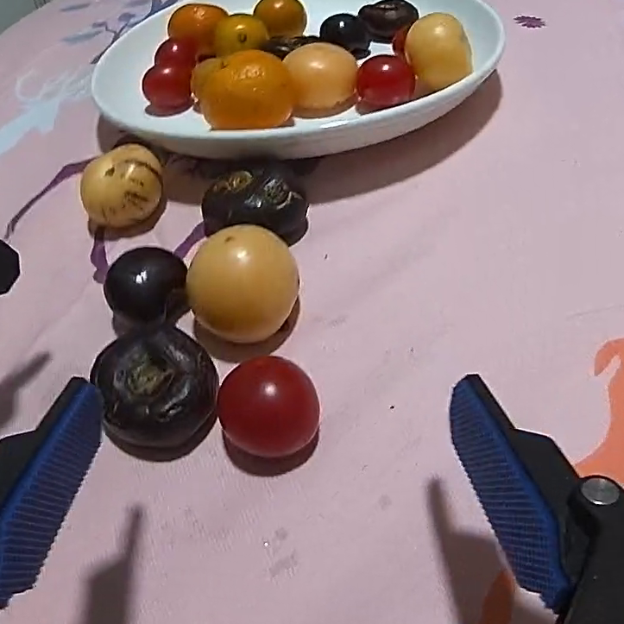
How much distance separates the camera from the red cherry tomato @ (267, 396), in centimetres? It's roughly 14.5 cm from the lens.
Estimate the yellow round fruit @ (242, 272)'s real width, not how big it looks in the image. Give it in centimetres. About 3.8 cm, judging by the image.
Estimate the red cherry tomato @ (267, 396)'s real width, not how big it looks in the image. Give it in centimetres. Best guess: 2.9 cm.
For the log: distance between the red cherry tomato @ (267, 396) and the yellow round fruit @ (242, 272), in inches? Straight line: 1.8 in.
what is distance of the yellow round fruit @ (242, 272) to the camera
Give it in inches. I'd estimate 6.8 in.
